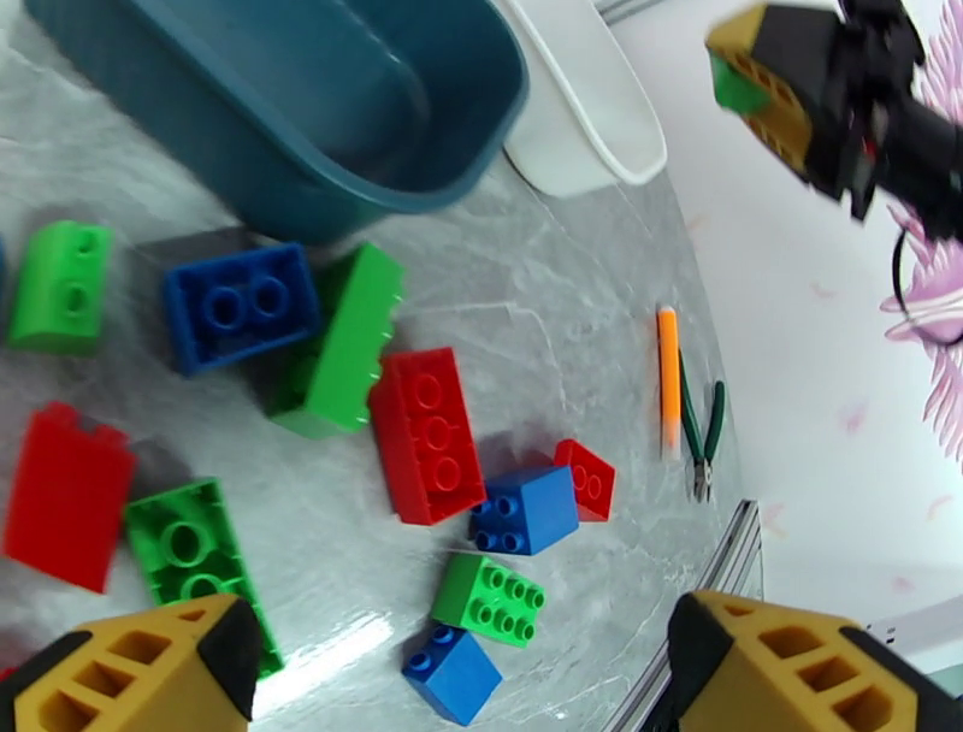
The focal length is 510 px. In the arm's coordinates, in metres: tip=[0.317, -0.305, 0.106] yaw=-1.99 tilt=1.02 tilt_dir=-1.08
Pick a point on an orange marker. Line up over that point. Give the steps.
Orange marker: at (667, 316)
Spot straight below the gripper: (273, 567)
Offset right in the picture ≈ 0.320 m
Offset up in the picture ≈ 0.180 m
Picture right, in the arm's axes = (cos(yaw), sin(yaw)) = (cos(-1.99), sin(-1.99)) = (-0.407, -0.913)
Picture up, in the arm's axes = (-sin(yaw), cos(yaw)) = (0.913, -0.407)
Move = offset right × picture right + offset up × picture up = 0.320 × (-0.407, -0.913) + 0.180 × (0.913, -0.407) = (0.034, -0.365) m
Target = tip + move = (0.317, -0.305) + (0.034, -0.365) = (0.351, -0.670) m
Length of the move = √(0.034² + (-0.365)²) = 0.367 m
Lined up before the move (within 0.02 m)? 0.367 ≥ 0.02, so no
